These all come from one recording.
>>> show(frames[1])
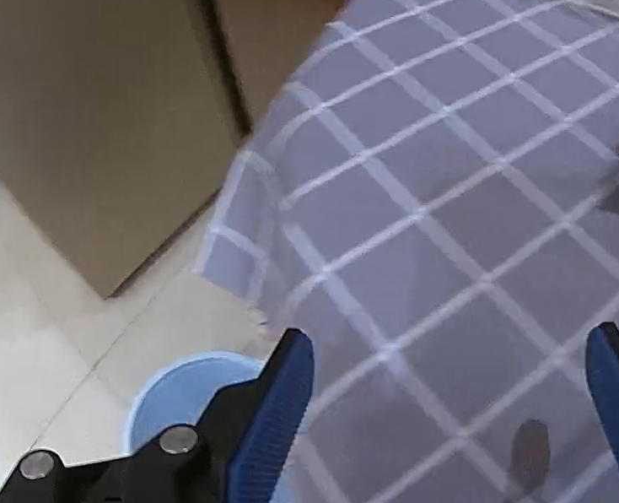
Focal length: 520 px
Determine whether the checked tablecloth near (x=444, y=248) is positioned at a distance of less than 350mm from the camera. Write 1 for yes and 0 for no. 1
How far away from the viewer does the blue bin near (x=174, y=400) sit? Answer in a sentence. Its depth is about 673mm.
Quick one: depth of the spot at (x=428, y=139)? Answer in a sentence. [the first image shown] I'd estimate 189mm.
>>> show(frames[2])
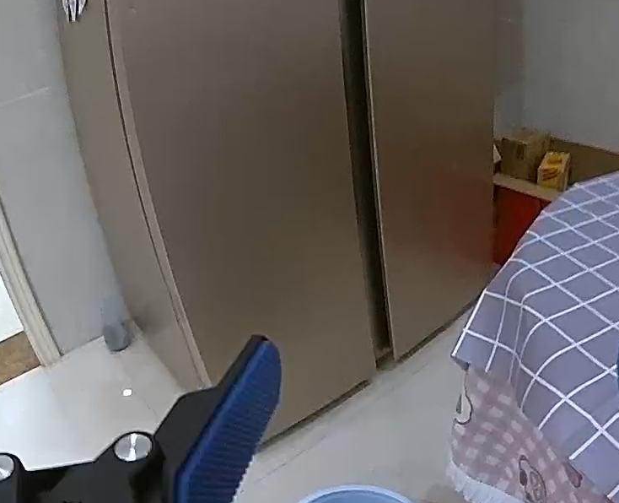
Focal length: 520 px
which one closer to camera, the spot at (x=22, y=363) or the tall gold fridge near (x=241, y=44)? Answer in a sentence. The tall gold fridge near (x=241, y=44) is the nearer one.
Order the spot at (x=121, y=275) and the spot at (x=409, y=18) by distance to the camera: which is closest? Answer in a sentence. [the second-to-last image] The spot at (x=409, y=18) is closer.
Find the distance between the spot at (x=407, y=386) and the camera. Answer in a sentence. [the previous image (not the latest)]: The depth is 143mm.
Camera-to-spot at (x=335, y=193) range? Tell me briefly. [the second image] Around 1021mm.
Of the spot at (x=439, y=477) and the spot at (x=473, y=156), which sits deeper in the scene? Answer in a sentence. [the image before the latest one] I'd go with the spot at (x=473, y=156).
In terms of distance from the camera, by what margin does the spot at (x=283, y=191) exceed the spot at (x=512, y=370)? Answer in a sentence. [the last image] The spot at (x=283, y=191) sits 585mm further back.
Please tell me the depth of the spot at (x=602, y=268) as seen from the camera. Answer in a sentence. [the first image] Its depth is about 149mm.
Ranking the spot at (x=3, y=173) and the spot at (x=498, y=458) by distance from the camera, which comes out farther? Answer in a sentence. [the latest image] I'd go with the spot at (x=3, y=173).
